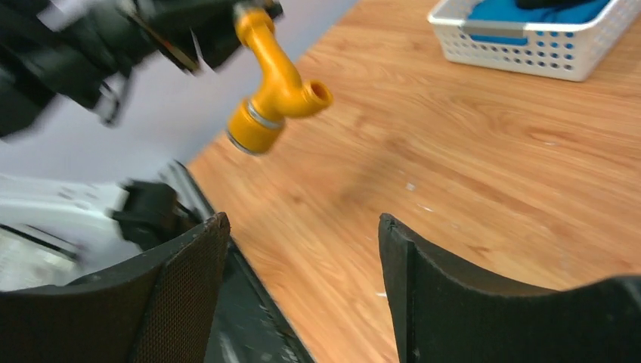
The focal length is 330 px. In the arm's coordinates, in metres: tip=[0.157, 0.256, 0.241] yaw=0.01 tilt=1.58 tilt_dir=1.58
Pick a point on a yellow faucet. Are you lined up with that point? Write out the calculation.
Yellow faucet: pixel (276, 87)
Going straight down, the gripper lands at: (424, 344)
Gap right in the picture ≈ -0.015 m
Gap up in the picture ≈ 0.095 m
Picture right, in the arm's axes = (cos(yaw), sin(yaw)) = (cos(0.01), sin(0.01)) = (1.000, 0.010)
Picture up, in the arm's axes = (-sin(yaw), cos(yaw)) = (-0.010, 1.000)
Move = gap right × picture right + gap up × picture up = -0.015 × (1.000, 0.010) + 0.095 × (-0.010, 1.000) = (-0.016, 0.095) m
Goal = tip + move = (0.157, 0.256) + (-0.016, 0.095) = (0.141, 0.351) m
Length of the move = √((-0.016)² + 0.095²) = 0.096 m
Lined up (within 0.02 m)? 0.096 ≥ 0.02, so no
